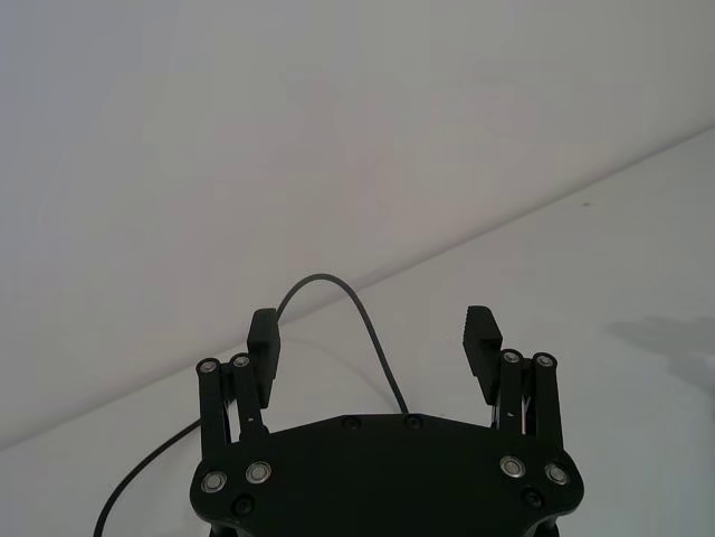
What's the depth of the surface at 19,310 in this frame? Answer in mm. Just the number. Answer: 337
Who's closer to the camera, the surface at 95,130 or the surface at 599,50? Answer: surface at 95,130
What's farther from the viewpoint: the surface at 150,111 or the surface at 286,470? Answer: surface at 150,111
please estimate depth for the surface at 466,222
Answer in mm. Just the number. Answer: 550
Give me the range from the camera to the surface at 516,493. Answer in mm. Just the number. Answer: 92
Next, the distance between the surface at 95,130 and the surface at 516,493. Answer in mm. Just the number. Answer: 358
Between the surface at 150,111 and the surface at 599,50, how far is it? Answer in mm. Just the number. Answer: 515
